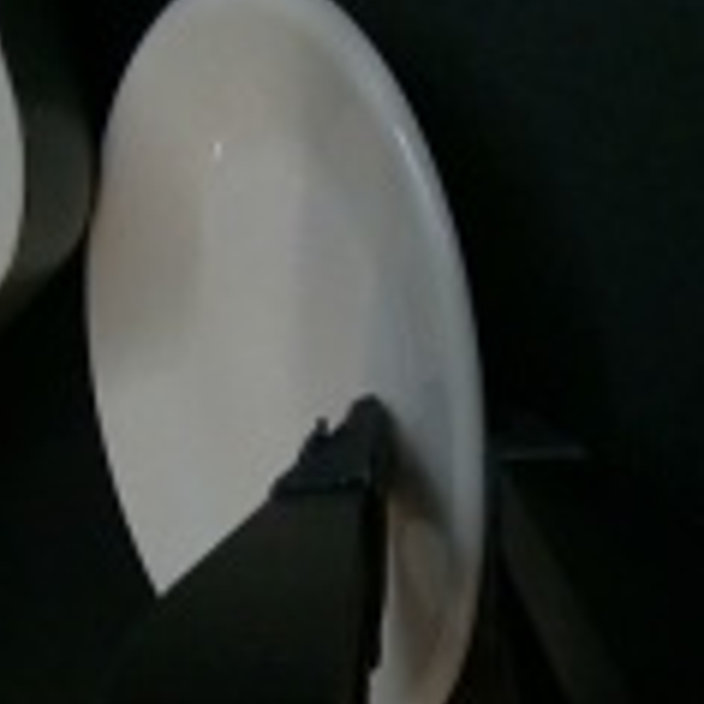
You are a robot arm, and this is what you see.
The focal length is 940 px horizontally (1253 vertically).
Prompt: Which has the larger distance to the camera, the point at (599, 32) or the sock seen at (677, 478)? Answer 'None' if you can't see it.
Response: None

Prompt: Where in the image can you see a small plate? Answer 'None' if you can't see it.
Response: (217, 265)

